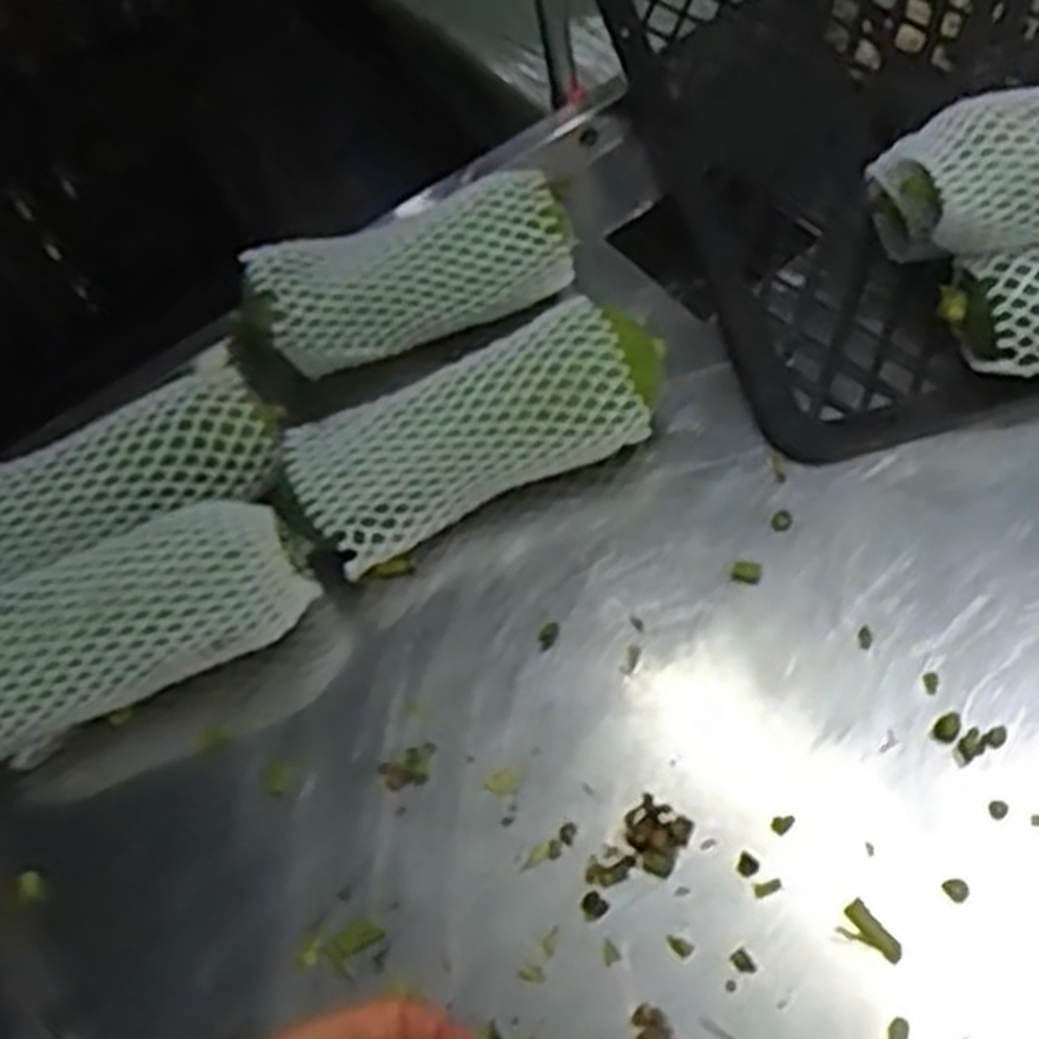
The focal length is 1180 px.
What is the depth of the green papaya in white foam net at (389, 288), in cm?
70.4
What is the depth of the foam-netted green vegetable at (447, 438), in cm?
64.6
